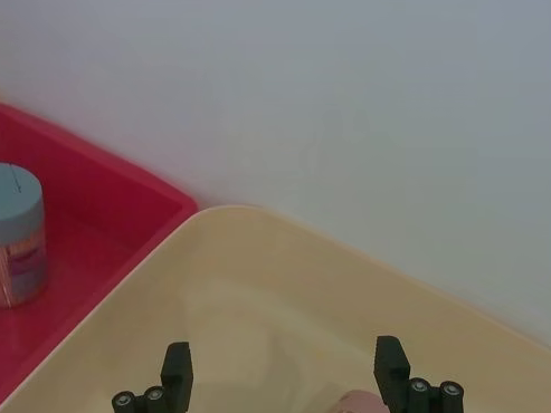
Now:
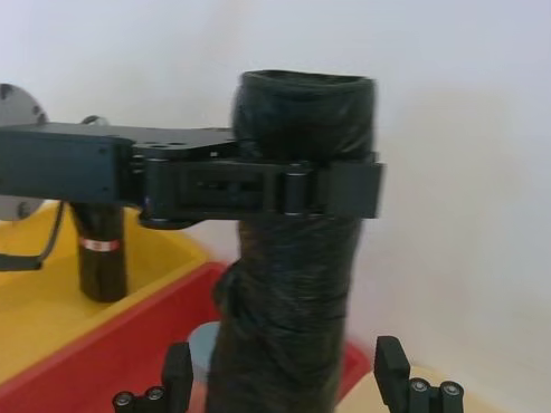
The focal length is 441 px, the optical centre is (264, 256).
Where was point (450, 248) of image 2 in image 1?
[286, 37]
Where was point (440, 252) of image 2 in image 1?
[275, 46]
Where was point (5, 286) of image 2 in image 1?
out of view
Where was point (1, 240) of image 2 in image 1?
out of view
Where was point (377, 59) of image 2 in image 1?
out of view
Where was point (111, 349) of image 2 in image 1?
out of view
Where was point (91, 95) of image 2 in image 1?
out of view
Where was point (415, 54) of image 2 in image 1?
out of view
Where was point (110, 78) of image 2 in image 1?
out of view
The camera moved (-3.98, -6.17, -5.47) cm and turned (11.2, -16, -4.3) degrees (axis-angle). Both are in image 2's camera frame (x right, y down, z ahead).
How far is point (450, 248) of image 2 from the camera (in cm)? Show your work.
Match in image 1: (286, 37)
Lens distortion: small
Corrected for the turn = (286, 37) rotated by (-11.2, 16, 4.3) degrees = (422, 134)
Parallax in y = 134 - 248 = -114 px
Pixels from centre = 134 - 256 = -122 px
Depth = (focal length * move down - pixels from centre * move ahead) / parallax = (441 * (-6.17) - (-122) * (-5.47)) / (-114) = (-2720.97 - 667.34) / (-114) = -3388.31 / (-114) = 29.7 cm
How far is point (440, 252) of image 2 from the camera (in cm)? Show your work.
Match in image 1: (275, 46)
Lens distortion: small
Corrected for the turn = (275, 46) rotated by (-11.2, 16, 4.3) degrees = (410, 143)
Parallax in y = 143 - 252 = -109 px
Pixels from centre = 143 - 256 = -113 px
Depth = (focal length * move down - pixels from centre * move ahead) / parallax = (441 * (-6.17) - (-113) * (-5.47)) / (-109) = (-2720.97 - 618.11) / (-109) = -3339.08 / (-109) = 30.6 cm
